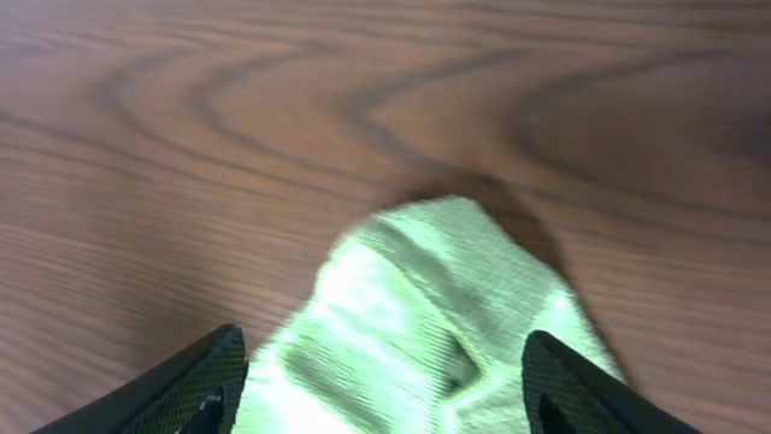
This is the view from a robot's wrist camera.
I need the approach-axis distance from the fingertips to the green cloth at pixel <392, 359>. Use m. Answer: The forward offset of the green cloth at pixel <392, 359> from the gripper's fingertips along the gripper's pointing direction is 0.062 m.
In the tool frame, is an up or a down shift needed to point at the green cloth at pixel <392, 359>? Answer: In the end effector's frame, the vertical direction toward the green cloth at pixel <392, 359> is down.
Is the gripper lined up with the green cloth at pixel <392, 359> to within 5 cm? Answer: no
